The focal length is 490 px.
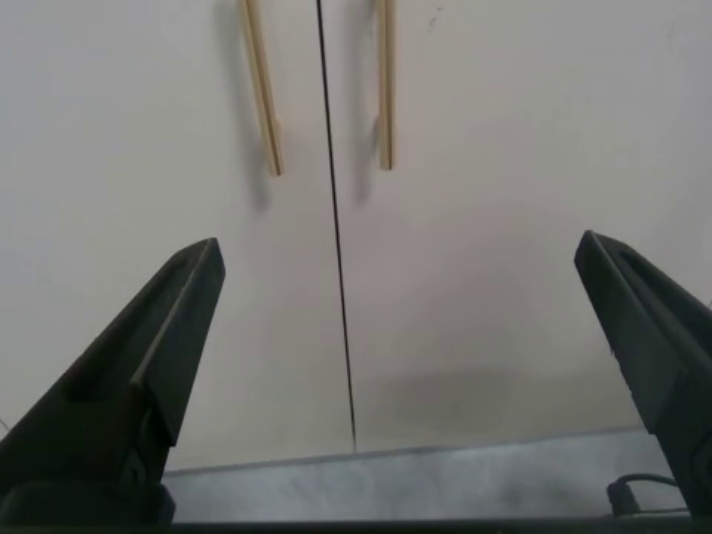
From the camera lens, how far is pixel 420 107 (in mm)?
351

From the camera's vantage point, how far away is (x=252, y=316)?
47.8cm

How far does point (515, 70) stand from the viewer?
0.339 metres

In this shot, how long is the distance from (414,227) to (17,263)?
0.337 meters

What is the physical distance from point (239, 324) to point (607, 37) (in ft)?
1.282

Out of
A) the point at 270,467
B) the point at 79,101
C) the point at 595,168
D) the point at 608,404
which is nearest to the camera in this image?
the point at 79,101

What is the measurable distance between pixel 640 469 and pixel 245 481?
640 mm

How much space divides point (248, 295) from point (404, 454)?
1.575ft

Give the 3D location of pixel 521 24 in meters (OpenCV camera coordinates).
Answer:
(0.109, -0.160, 0.318)

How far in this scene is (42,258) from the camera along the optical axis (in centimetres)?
40.8

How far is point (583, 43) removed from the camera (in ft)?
1.083

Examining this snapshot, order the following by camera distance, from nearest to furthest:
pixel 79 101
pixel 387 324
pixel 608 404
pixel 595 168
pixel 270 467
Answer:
1. pixel 79 101
2. pixel 595 168
3. pixel 387 324
4. pixel 608 404
5. pixel 270 467

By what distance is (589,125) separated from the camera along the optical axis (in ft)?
1.216

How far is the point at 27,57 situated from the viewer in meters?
0.307

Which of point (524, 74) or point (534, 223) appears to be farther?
point (534, 223)

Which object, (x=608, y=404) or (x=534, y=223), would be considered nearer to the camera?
(x=534, y=223)

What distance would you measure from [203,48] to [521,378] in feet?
1.626

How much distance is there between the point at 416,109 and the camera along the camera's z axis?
13.85 inches

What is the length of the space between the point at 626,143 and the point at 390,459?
609 mm

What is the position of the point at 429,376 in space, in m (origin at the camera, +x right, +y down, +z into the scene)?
(0.087, 0.129, 0.569)

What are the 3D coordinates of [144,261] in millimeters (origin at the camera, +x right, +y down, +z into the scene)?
(-182, -4, 420)

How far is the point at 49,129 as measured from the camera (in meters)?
0.338

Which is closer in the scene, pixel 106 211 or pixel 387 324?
pixel 106 211
